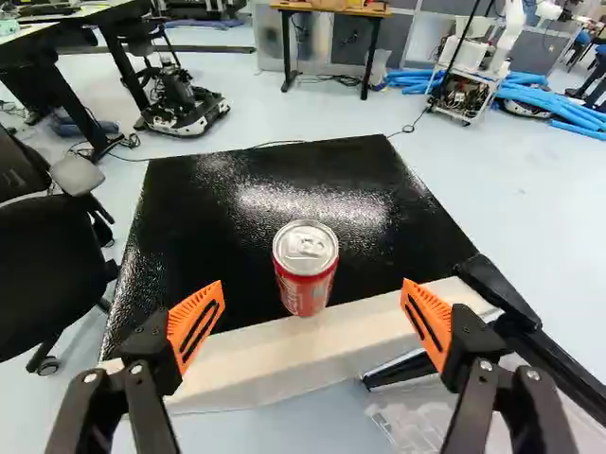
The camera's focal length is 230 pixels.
How far does the camera sit from the silver lid @ (305, 269) (inches)? Just the number.
Answer: 7.2
how far the silver lid @ (305, 269) from the point at (494, 52)
I need it in inches. Just the number.
Answer: 112.1
What's the camera depth reading for the point at (79, 123) (inches)? Just the number.
Answer: 59.6
the depth at the point at (277, 323) (inches)? Just the number.
Answer: 9.7
Let me know the depth of the point at (494, 52). I need it in inches. Just the number.
Answer: 75.0
60 inches: is the point at (446, 401) farther than that from the camera? Answer yes or no.
Answer: No
I'd like to know the distance between the point at (300, 120) and the point at (446, 401). I need it in inches. Just the number.
Answer: 90.5
